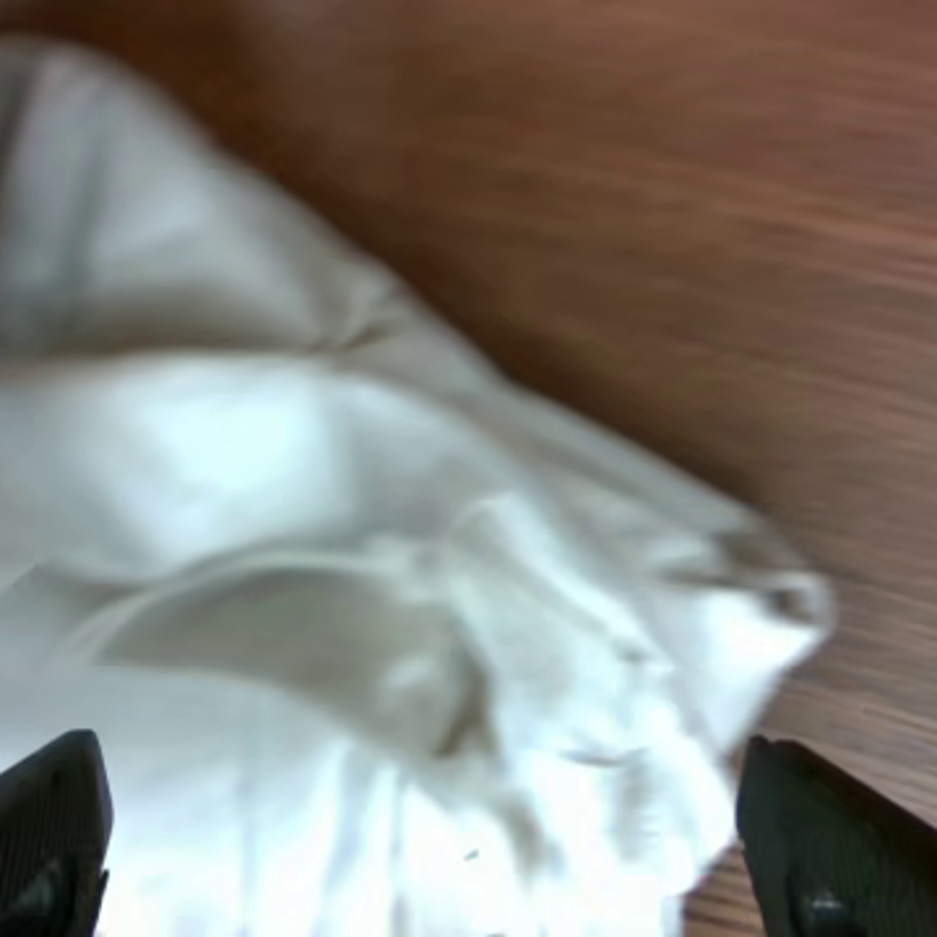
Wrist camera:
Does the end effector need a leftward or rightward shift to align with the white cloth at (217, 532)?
Left
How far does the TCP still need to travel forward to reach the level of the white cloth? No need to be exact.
7cm
